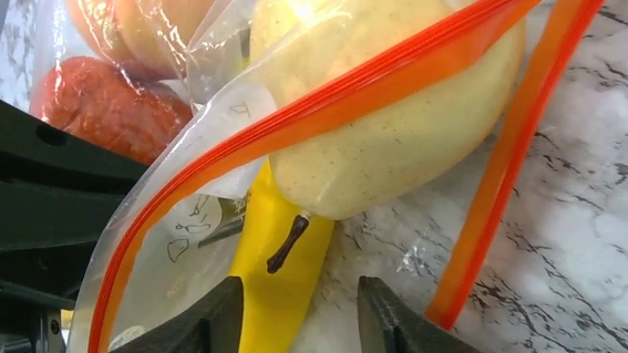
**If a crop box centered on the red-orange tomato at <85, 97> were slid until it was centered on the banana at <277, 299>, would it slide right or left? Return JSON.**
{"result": "right"}

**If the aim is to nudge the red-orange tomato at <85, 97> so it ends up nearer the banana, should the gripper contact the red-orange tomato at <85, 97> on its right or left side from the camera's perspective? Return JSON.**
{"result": "left"}

